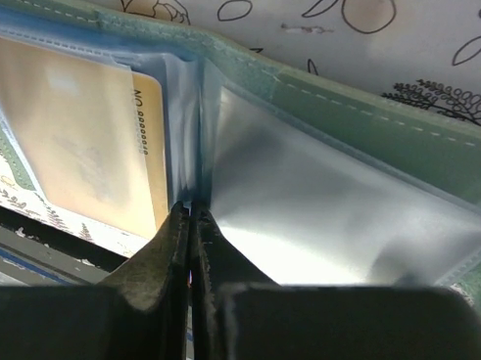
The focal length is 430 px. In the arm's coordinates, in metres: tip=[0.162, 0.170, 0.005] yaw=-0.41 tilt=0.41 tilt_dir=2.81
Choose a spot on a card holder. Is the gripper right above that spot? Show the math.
Card holder: pixel (260, 118)
Spot straight below the gripper: (194, 201)
Gap right in the picture ≈ 0.020 m
Gap up in the picture ≈ 0.055 m
Picture right, in the arm's axes = (cos(yaw), sin(yaw)) = (cos(-0.41), sin(-0.41)) = (0.917, -0.399)
Picture up, in the arm's axes = (-sin(yaw), cos(yaw)) = (0.399, 0.917)
Move = gap right × picture right + gap up × picture up = 0.020 × (0.917, -0.399) + 0.055 × (0.399, 0.917) = (0.040, 0.042) m
Target = tip + move = (0.162, 0.170) + (0.040, 0.042) = (0.202, 0.212) m
Length of the move = √(0.040² + 0.042²) = 0.058 m
Lined up (within 0.02 m)? 0.058 ≥ 0.02, so no
